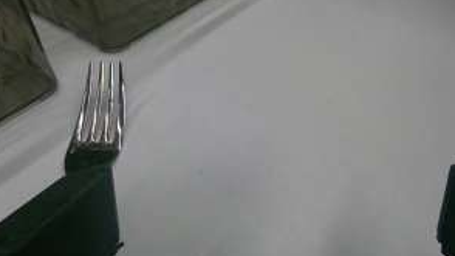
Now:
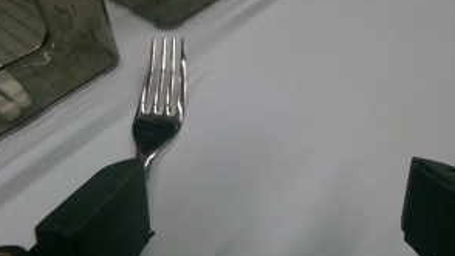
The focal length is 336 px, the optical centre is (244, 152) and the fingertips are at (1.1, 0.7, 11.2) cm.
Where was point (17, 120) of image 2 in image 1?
out of view
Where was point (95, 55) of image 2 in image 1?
[30, 80]
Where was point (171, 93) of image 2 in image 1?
[109, 121]
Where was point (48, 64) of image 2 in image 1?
out of view
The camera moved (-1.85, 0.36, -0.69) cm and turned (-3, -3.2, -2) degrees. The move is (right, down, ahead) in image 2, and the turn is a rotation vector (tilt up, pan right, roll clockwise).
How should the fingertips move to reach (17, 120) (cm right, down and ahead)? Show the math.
Match in image 1: out of view, so can't triangulate
Depth ≈ 15.9 cm
Right of the camera = (x - centre x) * depth / focal length = (17 - 244) * 15.9 / 336 = -10.7 cm
Down from the camera = (y - centre y) * depth / focal length = (120 - 152) * 15.9 / 336 = -1.5 cm
From the fingertips = (right, down, depth) - fingertips = (-10.7, -1.5, 15.9) - (1.1, 0.7, 11.2) = (-11.8, -2.2, 4.7) cm
Between the fingers? no
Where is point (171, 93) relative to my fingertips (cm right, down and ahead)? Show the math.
Match in image 1: (109, 121)
Lens distortion: small
Corrected for the turn = (109, 121) rotated by (3, 3.2, 2) degrees = (131, 100)
Shift in x = 131 - 171 = -40 px
Pixels from centre = 131 - 244 = -113 px
Depth = (focal length * move right - pixels from centre * move ahead) / shift = (336 * (-1.85) - (-113) * (-0.69)) / (-40) = (-621.6 - 77.97) / (-40) = -699.57 / (-40) = 17.5 cm
Right of the camera = (x - centre x) * depth / focal length = (171 - 244) * 17.5 / 336 = -3.8 cm
Down from the camera = (y - centre y) * depth / focal length = (93 - 152) * 17.5 / 336 = -3.1 cm
From the fingertips = (right, down, depth) - fingertips = (-3.8, -3.1, 17.5) - (1.1, 0.7, 11.2) = (-4.9, -3.8, 6.3) cm
Between the fingers? no
